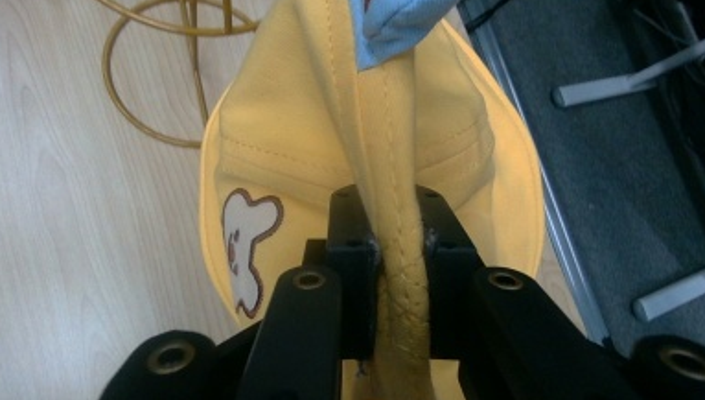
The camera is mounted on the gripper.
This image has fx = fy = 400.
Distance of point (4,288) relative to point (216,327) in centimetres? Digits only. 16
Distance of point (516,294) relative to point (681,148) in centimetres? Digits only. 196
Distance of point (473,292) relative to point (120,61) in centimetres? Digits only. 40
In terms of distance from the camera, by what margin does point (4,288) exceed point (516,294) in centimetres? Digits only. 23
How much farther off is point (120,61) than point (473,292) in centimetres? Digits only. 29
